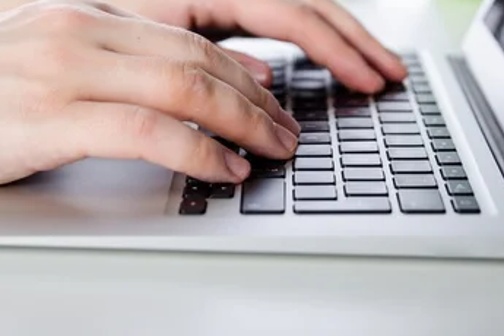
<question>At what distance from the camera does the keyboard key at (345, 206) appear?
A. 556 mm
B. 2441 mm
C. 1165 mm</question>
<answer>A</answer>
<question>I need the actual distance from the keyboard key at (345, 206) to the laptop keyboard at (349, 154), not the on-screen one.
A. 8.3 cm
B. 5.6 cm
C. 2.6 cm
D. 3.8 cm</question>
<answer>B</answer>
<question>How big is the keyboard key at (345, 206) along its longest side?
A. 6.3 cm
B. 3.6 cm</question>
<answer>B</answer>
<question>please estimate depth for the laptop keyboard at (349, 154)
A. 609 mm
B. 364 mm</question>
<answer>A</answer>
